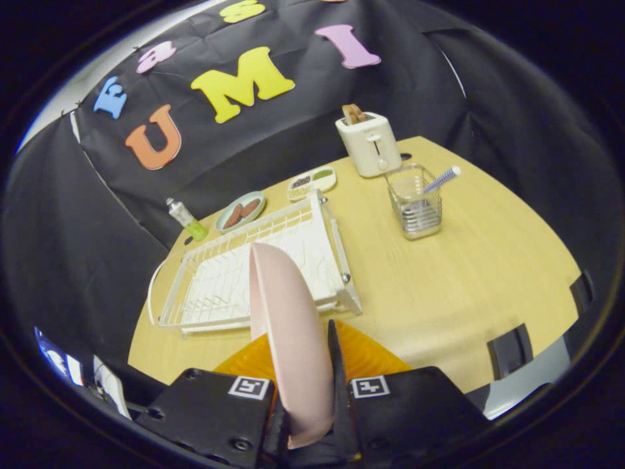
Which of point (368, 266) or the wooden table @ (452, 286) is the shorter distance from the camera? the wooden table @ (452, 286)
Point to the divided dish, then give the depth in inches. (312, 182), 25.8 inches
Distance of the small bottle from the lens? 25.4 inches
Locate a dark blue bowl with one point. I can't find the dark blue bowl in this picture.
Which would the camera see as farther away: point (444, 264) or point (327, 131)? point (327, 131)
